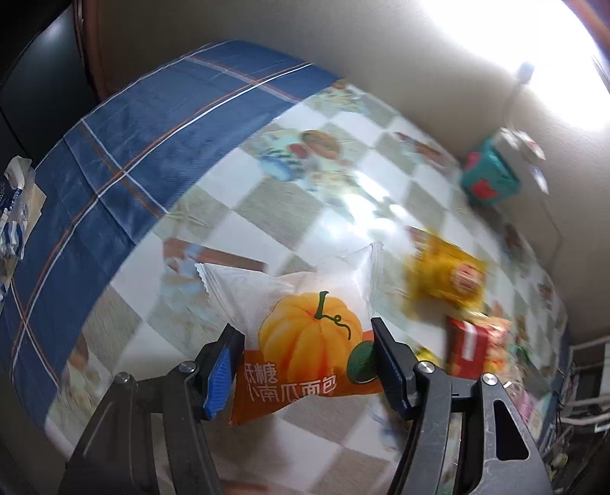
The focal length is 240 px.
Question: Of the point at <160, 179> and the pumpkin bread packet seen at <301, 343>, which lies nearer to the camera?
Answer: The pumpkin bread packet seen at <301, 343>.

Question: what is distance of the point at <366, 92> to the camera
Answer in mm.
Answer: 323 mm.

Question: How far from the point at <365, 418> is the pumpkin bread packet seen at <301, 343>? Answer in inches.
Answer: 5.7 in.

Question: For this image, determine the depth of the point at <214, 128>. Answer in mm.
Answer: 226 mm.

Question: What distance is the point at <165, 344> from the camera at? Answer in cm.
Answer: 15.3 cm.

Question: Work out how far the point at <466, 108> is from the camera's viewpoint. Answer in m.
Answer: 0.249 m.

